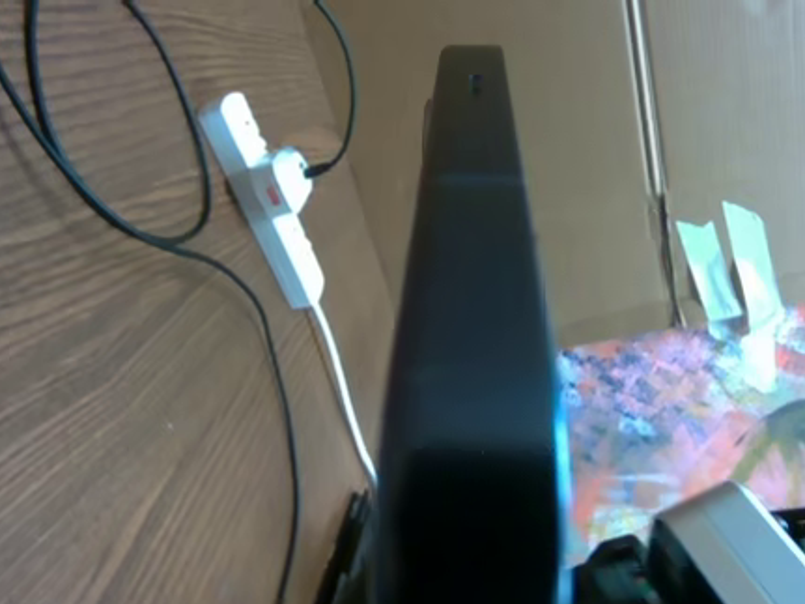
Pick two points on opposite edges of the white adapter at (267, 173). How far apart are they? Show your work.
True size ≈ 19.8 cm
Edge pixels: (228, 96), (322, 281)
Size in pixels = √((322 - 228)² + (281 - 96)²) = 208 px
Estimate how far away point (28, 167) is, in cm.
32.3
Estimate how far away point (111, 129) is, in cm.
39.5
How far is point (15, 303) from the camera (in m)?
0.30
